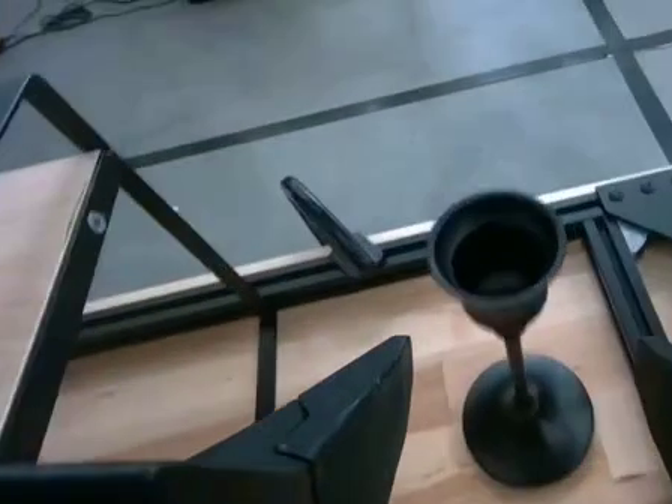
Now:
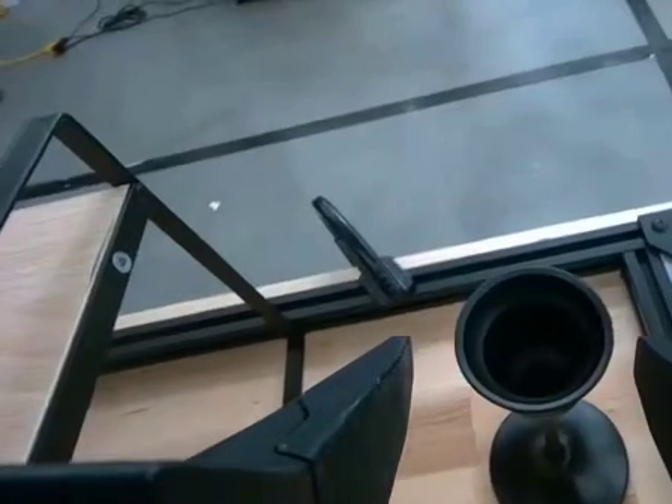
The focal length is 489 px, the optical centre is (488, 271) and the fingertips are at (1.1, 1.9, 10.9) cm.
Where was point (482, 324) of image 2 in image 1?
[450, 245]
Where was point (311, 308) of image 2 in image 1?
[283, 284]
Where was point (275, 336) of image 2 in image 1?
[248, 314]
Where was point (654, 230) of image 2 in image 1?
[611, 199]
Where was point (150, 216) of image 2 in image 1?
[122, 184]
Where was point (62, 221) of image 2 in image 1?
[34, 184]
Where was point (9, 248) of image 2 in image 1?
out of view
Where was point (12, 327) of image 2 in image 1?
out of view
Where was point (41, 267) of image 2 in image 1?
[12, 228]
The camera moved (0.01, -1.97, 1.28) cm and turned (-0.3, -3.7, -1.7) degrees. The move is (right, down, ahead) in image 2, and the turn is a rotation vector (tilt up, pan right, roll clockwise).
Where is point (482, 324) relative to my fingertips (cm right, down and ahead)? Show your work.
Same point in image 1: (450, 245)
Lens distortion: small
Corrected for the turn = (450, 245) rotated by (0.3, 3.7, 1.7) degrees = (482, 242)
Disparity in y = 242 - 324 = -82 px
Pixels from centre = 242 - 271 = -29 px
Depth = (focal length · move down - pixels from centre · move ahead) / disparity = (489 · (-1.97) - (-29) · 1.28) / (-82) = (-963.33 - (-37.12)) / (-82) = -926.21 / (-82) = 11.3 cm
Right of the camera = (x - centre x) · depth / focal length = (482 - 488) · 11.3 / 489 = -0.1 cm
Down from the camera = (y - centre y) · depth / focal length = (324 - 271) · 11.3 / 489 = 1.2 cm
Offset = (right, down, depth) - fingertips = (-0.1, 1.2, 11.3) - (1.1, 1.9, 10.9) = (-1.2, -0.7, 0.4) cm
Would the fingertips close on that exact spot? maybe
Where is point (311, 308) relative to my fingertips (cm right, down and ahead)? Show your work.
Same point in image 1: (283, 284)
Lens distortion: small
Corrected for the turn = (283, 284) rotated by (0.3, 3.7, 1.7) degrees = (319, 276)
Disparity in y = 276 - 308 = -32 px
Pixels from centre = 276 - 271 = 5 px
Depth = (focal length · move down - pixels from centre · move ahead) / disparity = (489 · (-1.97) - 5 · 1.28) / (-32) = (-963.33 - 6.4) / (-32) = -969.73 / (-32) = 30.3 cm
Right of the camera = (x - centre x) · depth / focal length = (311 - 488) · 30.3 / 489 = -11.0 cm
Down from the camera = (y - centre y) · depth / focal length = (308 - 271) · 30.3 / 489 = 2.3 cm
Offset = (right, down, depth) - fingertips = (-11.0, 2.3, 30.3) - (1.1, 1.9, 10.9) = (-12.1, 0.4, 19.4) cm
Would the fingertips close on that exact spot? no
